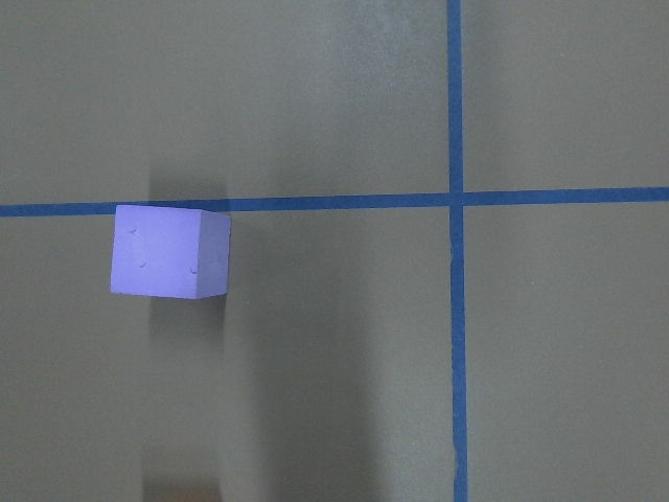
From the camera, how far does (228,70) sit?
386 mm

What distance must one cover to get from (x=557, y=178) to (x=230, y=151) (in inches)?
9.83

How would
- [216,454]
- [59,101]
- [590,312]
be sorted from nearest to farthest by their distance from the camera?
[590,312] → [216,454] → [59,101]

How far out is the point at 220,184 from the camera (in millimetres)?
384

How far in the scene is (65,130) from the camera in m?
0.401

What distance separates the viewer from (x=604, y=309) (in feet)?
1.138

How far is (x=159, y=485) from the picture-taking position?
0.381m

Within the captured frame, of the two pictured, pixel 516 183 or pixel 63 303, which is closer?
pixel 516 183

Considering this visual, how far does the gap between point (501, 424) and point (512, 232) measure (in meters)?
0.140

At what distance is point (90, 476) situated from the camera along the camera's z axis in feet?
1.272

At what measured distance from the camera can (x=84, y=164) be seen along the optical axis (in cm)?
39.8

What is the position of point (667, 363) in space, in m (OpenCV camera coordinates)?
(0.236, 0.081, 0.340)

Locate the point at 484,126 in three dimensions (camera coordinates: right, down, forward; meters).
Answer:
(0.112, -0.092, 0.361)

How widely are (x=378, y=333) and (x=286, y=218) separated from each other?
113mm

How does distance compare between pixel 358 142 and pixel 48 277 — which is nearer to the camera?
pixel 358 142

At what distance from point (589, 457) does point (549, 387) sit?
0.184 feet

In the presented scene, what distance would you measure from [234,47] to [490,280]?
27.1 cm

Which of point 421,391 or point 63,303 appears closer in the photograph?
point 421,391

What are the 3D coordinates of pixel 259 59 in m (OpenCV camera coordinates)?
(-0.060, -0.151, 0.384)

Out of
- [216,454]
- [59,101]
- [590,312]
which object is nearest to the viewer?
[590,312]

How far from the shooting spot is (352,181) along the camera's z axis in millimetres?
371

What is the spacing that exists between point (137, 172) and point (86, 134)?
0.056m

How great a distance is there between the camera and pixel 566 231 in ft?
1.154
